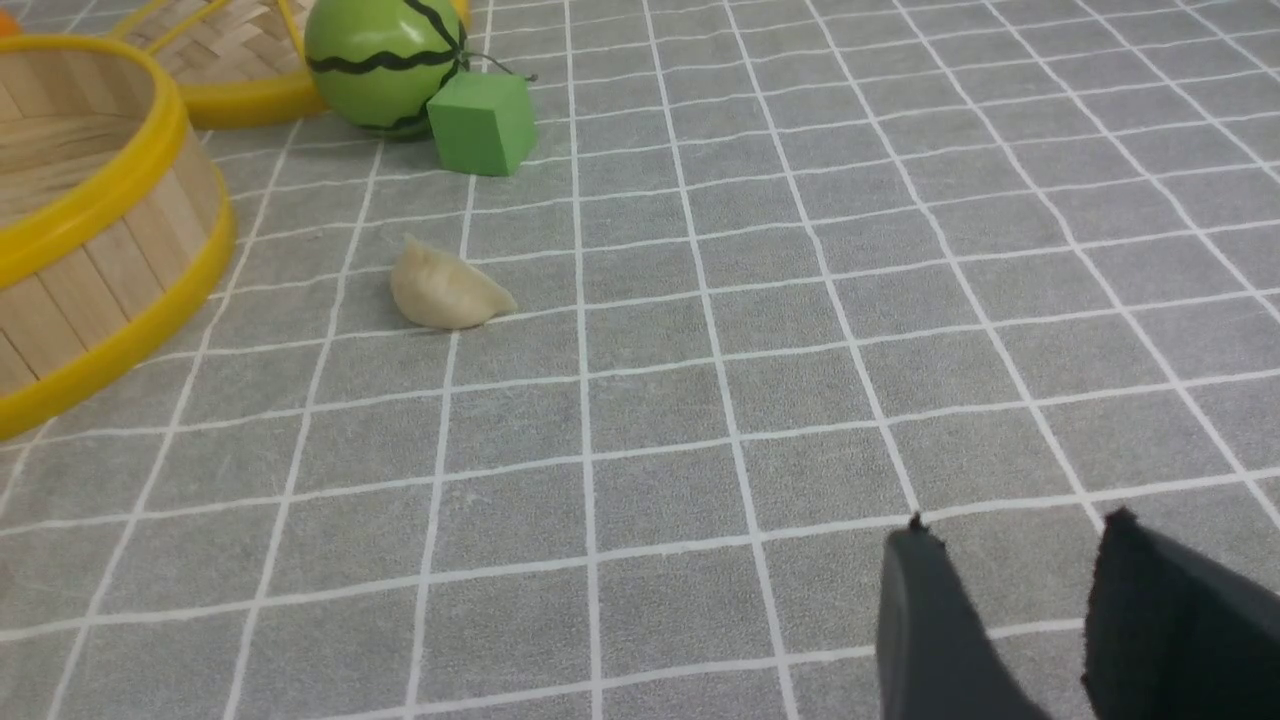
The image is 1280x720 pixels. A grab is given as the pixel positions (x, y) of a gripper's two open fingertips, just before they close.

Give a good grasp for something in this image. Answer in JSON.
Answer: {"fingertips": [[381, 344], [483, 268]]}

